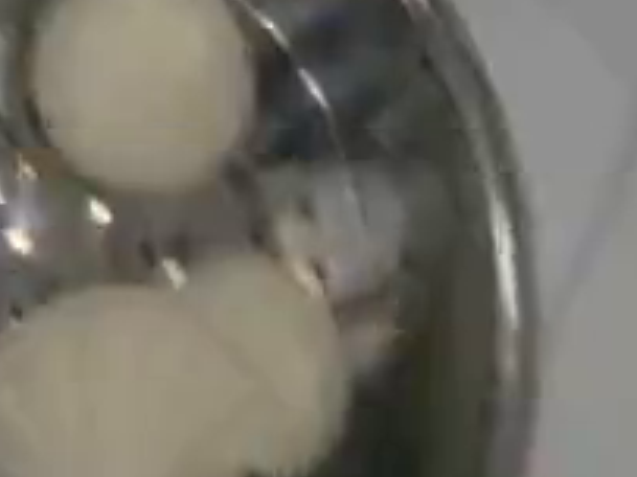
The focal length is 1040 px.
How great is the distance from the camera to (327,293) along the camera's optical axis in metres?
0.384

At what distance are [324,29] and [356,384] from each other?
0.409 ft

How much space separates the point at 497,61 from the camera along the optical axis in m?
0.661

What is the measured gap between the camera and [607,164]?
2.317 feet

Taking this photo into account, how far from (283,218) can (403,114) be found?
55 mm

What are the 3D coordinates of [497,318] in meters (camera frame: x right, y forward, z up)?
(0.053, 0.348, -0.025)

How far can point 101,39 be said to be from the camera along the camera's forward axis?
0.311m

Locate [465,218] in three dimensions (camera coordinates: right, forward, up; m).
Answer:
(0.045, 0.357, 0.006)

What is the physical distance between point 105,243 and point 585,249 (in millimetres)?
410

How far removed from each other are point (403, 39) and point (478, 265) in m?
0.076

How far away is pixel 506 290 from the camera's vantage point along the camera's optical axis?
348 mm

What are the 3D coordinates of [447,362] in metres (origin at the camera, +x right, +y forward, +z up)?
(0.039, 0.357, -0.041)

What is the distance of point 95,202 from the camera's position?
341 mm

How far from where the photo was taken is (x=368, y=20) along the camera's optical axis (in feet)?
1.171

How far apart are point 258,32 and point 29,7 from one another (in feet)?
0.283

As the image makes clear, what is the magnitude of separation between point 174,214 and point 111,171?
0.140 ft

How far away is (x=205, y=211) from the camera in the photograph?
0.367 m

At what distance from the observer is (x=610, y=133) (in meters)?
0.711
